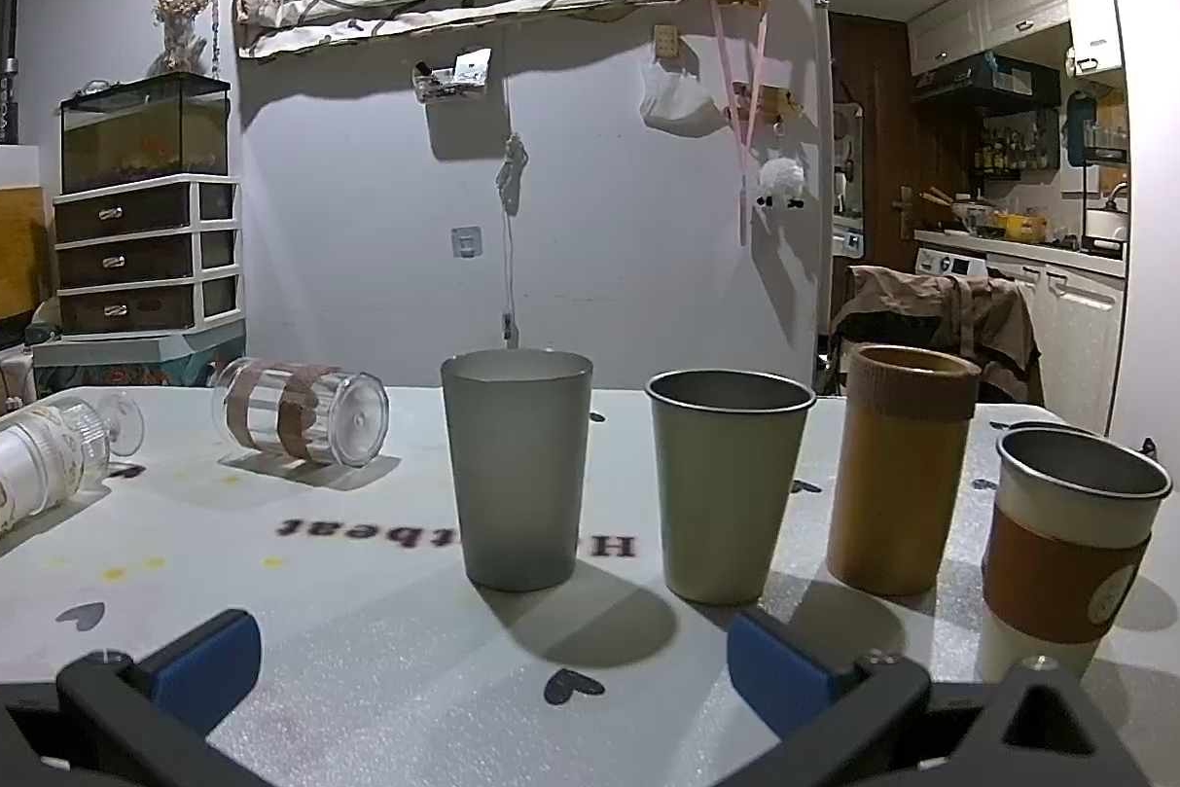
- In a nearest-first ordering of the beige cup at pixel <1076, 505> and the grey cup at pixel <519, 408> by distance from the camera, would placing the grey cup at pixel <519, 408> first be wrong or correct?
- Wrong.
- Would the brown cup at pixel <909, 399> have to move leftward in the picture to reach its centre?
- Yes.
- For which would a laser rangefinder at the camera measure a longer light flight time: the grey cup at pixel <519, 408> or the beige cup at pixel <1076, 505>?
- The grey cup.
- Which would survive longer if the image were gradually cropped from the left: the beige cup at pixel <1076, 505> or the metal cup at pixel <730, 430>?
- The beige cup.
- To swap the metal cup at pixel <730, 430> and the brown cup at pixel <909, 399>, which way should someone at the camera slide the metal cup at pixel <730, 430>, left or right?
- Right.
